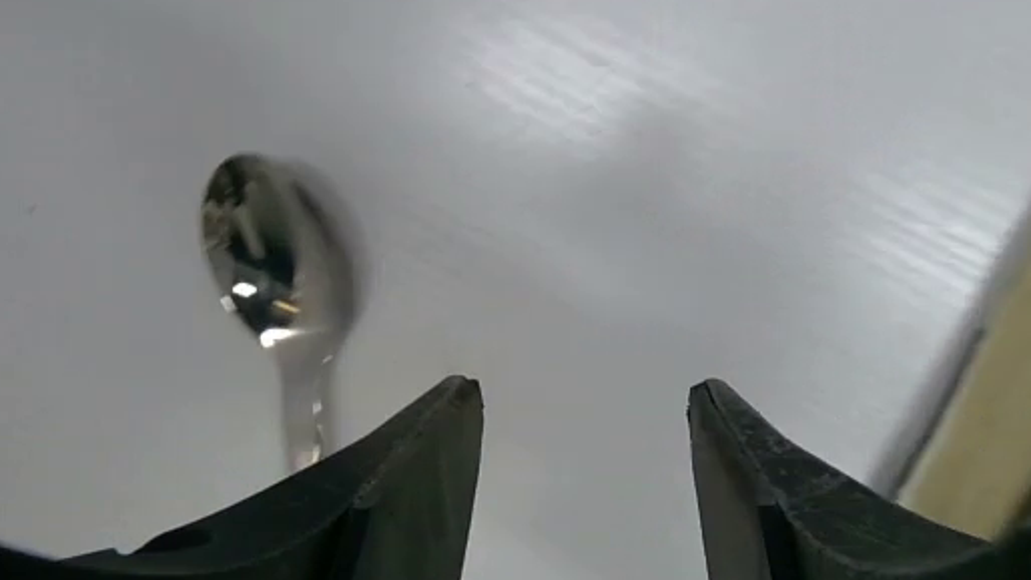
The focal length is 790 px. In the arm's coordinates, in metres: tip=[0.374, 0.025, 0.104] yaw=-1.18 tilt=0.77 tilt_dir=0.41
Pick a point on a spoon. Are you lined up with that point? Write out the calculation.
Spoon: pixel (277, 261)
Spot straight below the gripper: (601, 319)
Gap right in the picture ≈ -0.094 m
Gap up in the picture ≈ 0.019 m
Picture right, in the arm's axes = (cos(yaw), sin(yaw)) = (cos(-1.18), sin(-1.18)) = (0.381, -0.925)
Picture up, in the arm's axes = (-sin(yaw), cos(yaw)) = (0.925, 0.381)
Move = gap right * picture right + gap up * picture up = -0.094 * (0.381, -0.925) + 0.019 * (0.925, 0.381) = (-0.018, 0.094) m
New position = tip + move = (0.374, 0.025) + (-0.018, 0.094) = (0.356, 0.119) m
Distance to move = sqrt((-0.018)^2 + 0.094^2) = 0.096 m
Lined up (within 0.02 m)? 0.096 >= 0.02, so no
